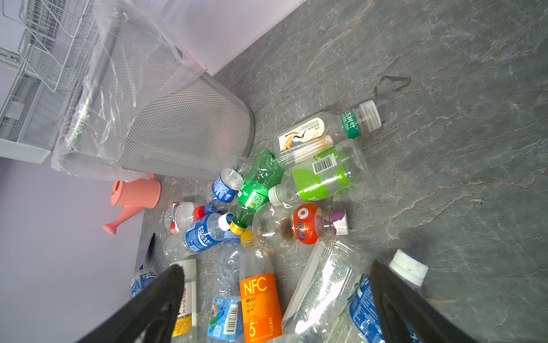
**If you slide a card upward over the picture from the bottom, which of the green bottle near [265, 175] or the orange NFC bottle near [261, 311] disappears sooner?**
The orange NFC bottle.

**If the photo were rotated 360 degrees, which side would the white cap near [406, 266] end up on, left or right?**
Right.

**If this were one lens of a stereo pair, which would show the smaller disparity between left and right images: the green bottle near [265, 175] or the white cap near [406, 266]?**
The green bottle.

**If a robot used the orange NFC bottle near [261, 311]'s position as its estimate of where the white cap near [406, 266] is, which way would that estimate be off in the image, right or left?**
Left.

